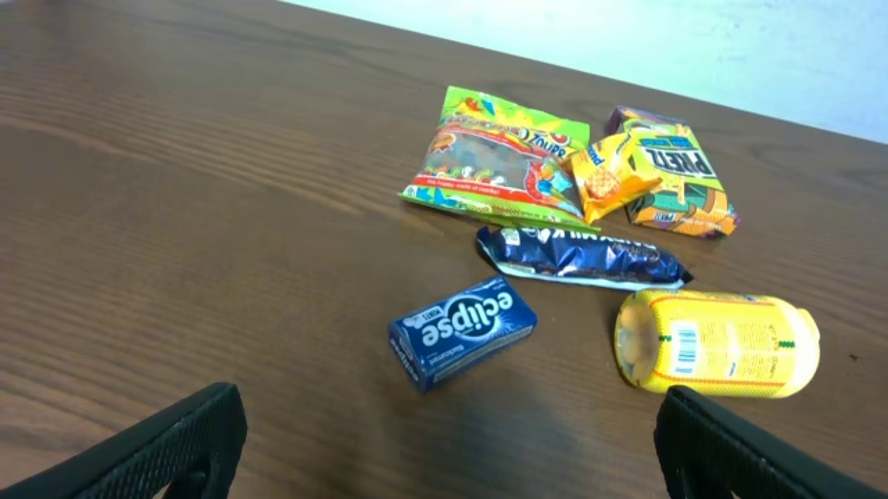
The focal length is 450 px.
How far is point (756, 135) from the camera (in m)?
0.515
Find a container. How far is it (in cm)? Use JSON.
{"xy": [726, 344], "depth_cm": 22.8}
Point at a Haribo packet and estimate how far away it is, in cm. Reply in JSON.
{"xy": [491, 178], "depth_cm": 33.8}
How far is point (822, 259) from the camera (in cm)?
37.1
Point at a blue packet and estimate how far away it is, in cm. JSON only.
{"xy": [552, 255], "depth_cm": 29.8}
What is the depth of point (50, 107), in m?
0.366
